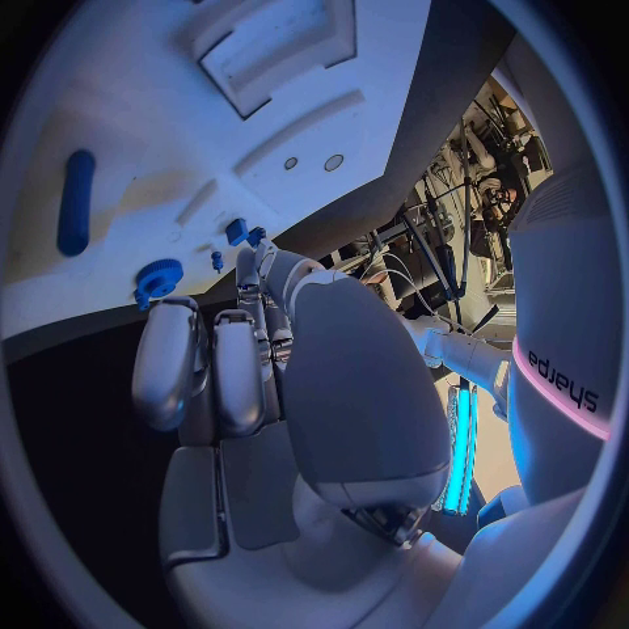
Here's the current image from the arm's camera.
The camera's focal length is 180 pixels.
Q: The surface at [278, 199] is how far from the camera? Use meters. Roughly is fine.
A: Somewhere near 0.18 meters.
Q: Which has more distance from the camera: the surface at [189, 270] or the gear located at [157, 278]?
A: The surface at [189, 270].
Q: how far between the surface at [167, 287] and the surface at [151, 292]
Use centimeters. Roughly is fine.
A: 2 centimeters or so.
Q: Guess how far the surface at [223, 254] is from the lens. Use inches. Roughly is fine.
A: It's 9 inches away.
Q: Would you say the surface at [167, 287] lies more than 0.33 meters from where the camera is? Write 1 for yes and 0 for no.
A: 0
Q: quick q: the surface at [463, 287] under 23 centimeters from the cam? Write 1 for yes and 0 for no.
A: 0
